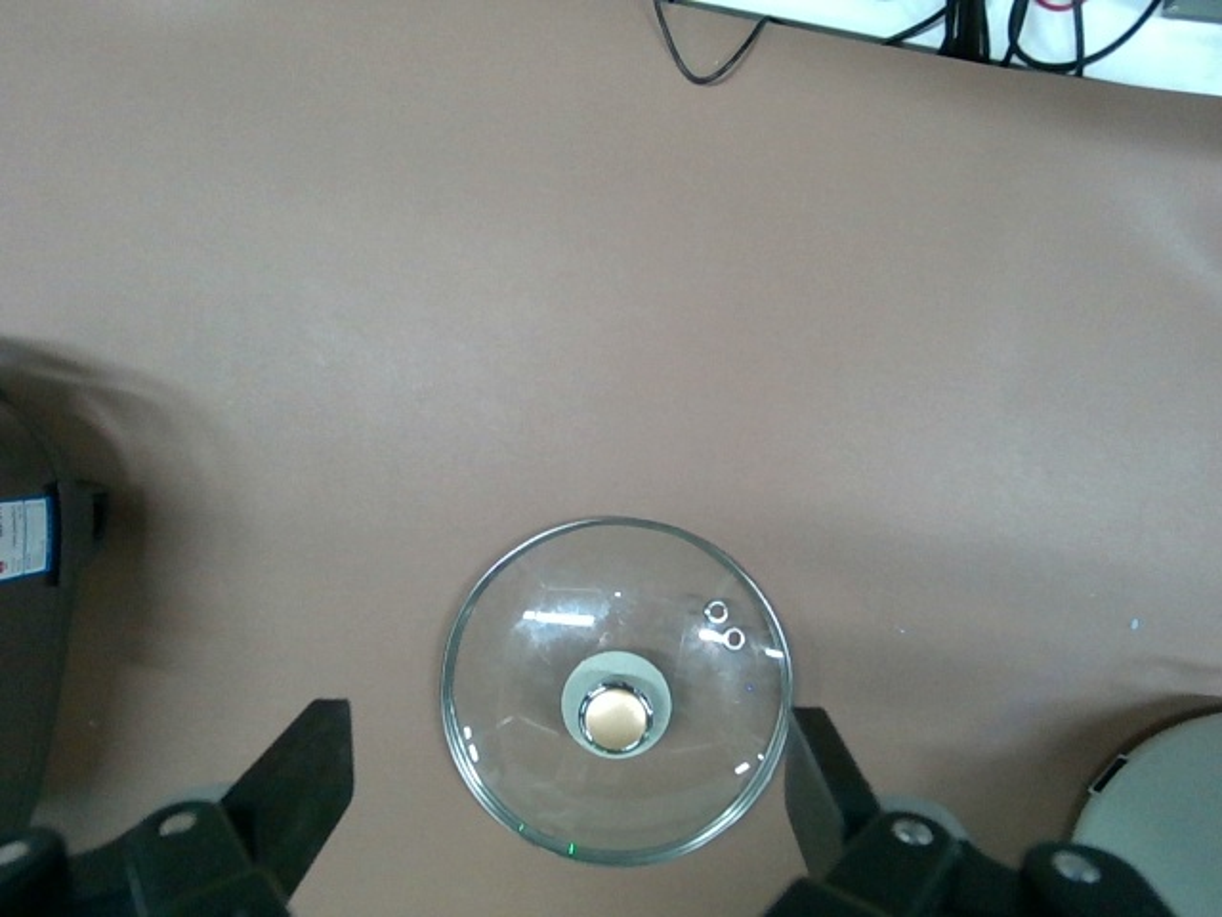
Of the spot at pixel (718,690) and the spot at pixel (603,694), the spot at pixel (718,690) is lower.
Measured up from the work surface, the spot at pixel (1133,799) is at 5.1 cm.
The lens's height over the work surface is 51.1 cm.
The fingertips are 34.8 cm off the work surface.
